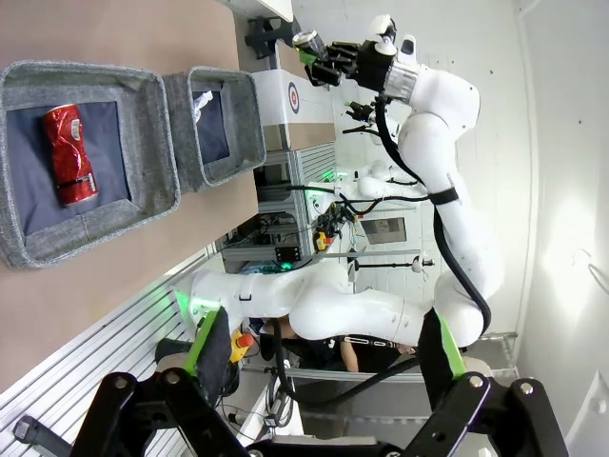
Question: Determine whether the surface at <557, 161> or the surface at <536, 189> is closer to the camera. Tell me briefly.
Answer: The surface at <557, 161>, I think.

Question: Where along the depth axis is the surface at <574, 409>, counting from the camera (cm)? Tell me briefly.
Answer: It's about 182cm away.

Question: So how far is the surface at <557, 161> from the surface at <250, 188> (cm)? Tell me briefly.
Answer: Close to 266cm.

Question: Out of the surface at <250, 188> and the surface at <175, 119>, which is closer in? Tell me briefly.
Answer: The surface at <175, 119> sits closer.

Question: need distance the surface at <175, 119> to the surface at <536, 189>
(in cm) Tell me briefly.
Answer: The distance is about 335cm.

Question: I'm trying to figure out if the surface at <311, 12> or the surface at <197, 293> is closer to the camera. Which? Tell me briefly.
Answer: The surface at <197, 293>, by the look of it.

